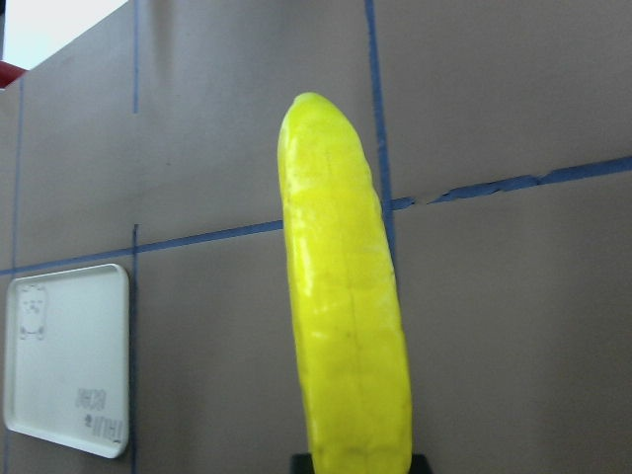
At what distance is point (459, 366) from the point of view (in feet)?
1.232

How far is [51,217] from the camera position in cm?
81.3

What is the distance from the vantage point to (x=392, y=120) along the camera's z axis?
43.2 centimetres

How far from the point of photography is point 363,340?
115 millimetres

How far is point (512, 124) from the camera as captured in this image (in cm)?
36.9

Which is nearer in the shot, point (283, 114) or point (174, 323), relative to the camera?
point (283, 114)

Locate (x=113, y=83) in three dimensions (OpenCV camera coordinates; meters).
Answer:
(-0.328, -0.245, 0.734)

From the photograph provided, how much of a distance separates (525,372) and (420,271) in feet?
0.375

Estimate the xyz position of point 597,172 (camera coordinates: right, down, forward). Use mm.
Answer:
(204, -46, 331)

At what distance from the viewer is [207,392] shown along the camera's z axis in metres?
0.544

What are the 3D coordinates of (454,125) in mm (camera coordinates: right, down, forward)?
(119, -95, 397)

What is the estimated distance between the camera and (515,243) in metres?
0.359

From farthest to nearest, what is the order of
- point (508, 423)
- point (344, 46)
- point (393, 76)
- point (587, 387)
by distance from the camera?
point (344, 46), point (393, 76), point (508, 423), point (587, 387)

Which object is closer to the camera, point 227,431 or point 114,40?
point 227,431

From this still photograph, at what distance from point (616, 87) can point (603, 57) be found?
26 millimetres

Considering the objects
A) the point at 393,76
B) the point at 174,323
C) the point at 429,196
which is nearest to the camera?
the point at 429,196

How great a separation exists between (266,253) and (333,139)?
38.7cm

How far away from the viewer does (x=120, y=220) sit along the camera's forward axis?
2.240 feet

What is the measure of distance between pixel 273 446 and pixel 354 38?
43.3cm

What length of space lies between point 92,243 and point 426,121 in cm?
56.5

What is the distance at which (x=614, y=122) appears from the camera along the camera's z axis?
328mm

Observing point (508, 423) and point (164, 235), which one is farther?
point (164, 235)

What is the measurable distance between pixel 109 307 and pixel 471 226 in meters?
0.542
